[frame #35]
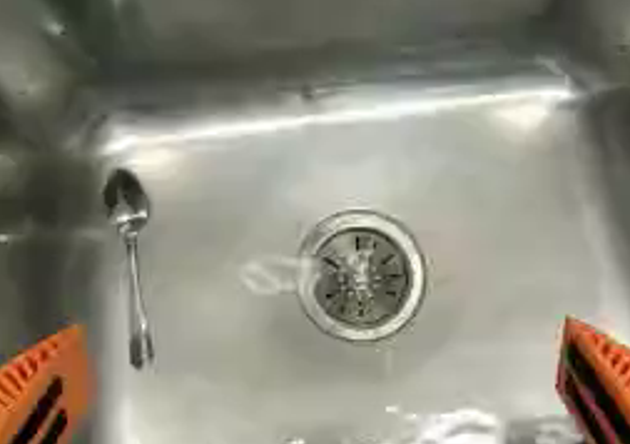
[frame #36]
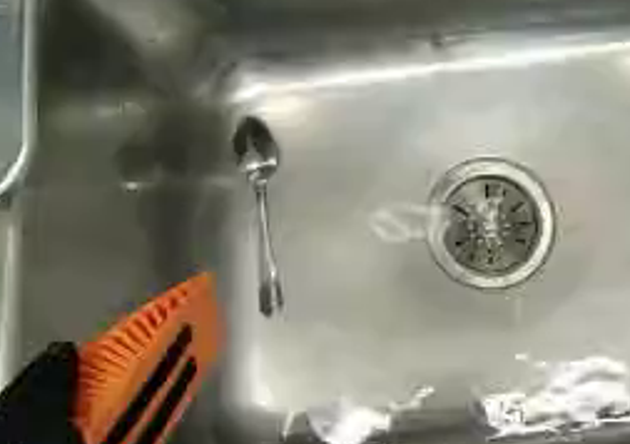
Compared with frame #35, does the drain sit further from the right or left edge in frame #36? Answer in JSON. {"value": "left"}
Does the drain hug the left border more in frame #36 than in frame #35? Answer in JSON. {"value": "no"}
